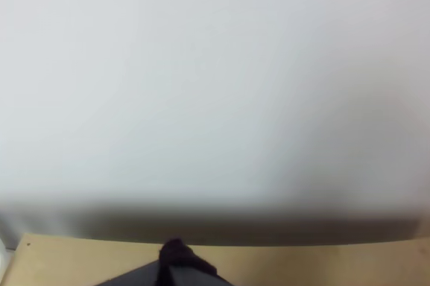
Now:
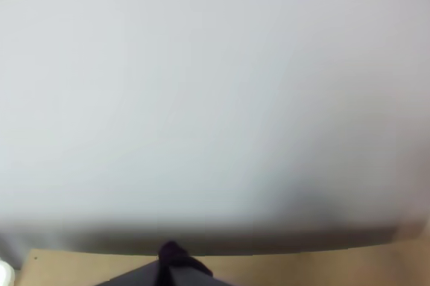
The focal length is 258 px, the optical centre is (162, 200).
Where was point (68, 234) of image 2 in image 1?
[70, 213]
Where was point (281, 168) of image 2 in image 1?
[298, 151]
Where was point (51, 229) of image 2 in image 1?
[49, 209]
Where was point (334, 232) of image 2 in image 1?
[348, 222]
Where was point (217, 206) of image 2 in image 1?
[227, 189]
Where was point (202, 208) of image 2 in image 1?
[210, 190]
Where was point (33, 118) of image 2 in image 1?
[28, 91]
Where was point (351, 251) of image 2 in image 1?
[368, 247]
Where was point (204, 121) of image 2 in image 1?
[216, 95]
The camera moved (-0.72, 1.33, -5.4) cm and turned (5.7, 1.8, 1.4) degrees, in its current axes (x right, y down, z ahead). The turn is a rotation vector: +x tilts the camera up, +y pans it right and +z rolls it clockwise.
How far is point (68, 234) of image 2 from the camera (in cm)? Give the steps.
Same point in image 1: (70, 213)
Lens distortion: too large to triangulate
Depth ≈ 77.1 cm
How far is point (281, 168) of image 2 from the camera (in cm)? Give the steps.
Same point in image 1: (298, 151)
Lens distortion: too large to triangulate
Depth ≈ 58.5 cm
